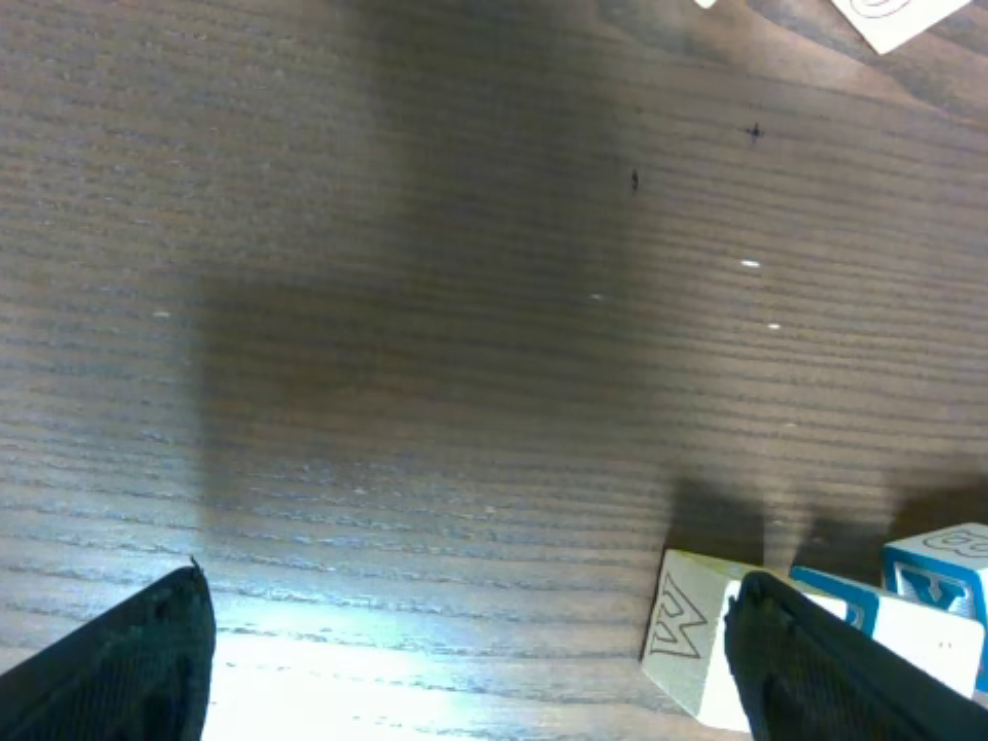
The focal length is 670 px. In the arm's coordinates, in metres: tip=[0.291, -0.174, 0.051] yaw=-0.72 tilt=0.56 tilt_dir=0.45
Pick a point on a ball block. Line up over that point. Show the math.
Ball block: at (986, 573)
Where the gripper would land: (403, 530)
Offset right in the image ~ 0.134 m
Offset up in the image ~ -0.009 m
Image right, in the arm's axes = (cos(yaw), sin(yaw)) = (cos(-0.72), sin(-0.72)) = (0.752, -0.659)
Image up, in the arm's axes = (-sin(yaw), cos(yaw)) = (0.659, 0.752)
Move = offset right * image right + offset up * image up = 0.134 * (0.752, -0.659) + (-0.009) * (0.659, 0.752) = (0.095, -0.095) m
New position = tip + move = (0.291, -0.174) + (0.095, -0.095) = (0.386, -0.269) m
Length of the move = sqrt(0.095**2 + (-0.095)**2) = 0.134 m
Lined up before the move (within 0.02 m)? 0.134 >= 0.02, so no
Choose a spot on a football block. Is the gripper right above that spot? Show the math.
Football block: at (684, 659)
Where the gripper would land: (403, 530)
Offset right in the image ~ 0.061 m
Offset up in the image ~ -0.027 m
Image right, in the arm's axes = (cos(yaw), sin(yaw)) = (cos(-0.72), sin(-0.72)) = (0.752, -0.659)
Image up, in the arm's axes = (-sin(yaw), cos(yaw)) = (0.659, 0.752)
Move = offset right * image right + offset up * image up = 0.061 * (0.752, -0.659) + (-0.027) * (0.659, 0.752) = (0.028, -0.061) m
New position = tip + move = (0.291, -0.174) + (0.028, -0.061) = (0.319, -0.235) m
Length of the move = sqrt(0.028**2 + (-0.061)**2) = 0.067 m
Lined up (within 0.02 m)? 0.067 >= 0.02, so no
